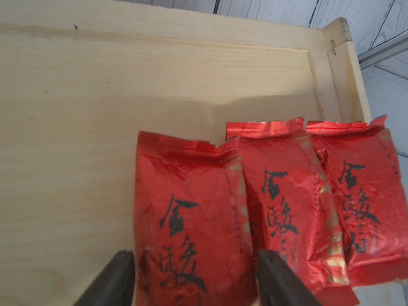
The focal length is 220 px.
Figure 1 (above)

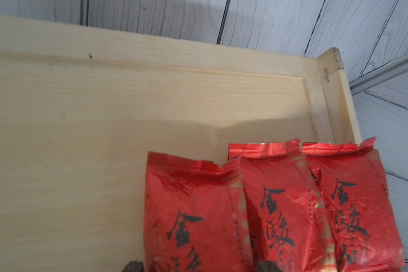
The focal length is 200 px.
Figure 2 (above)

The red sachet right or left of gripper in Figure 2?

Right

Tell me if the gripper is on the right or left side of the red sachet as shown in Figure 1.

Left

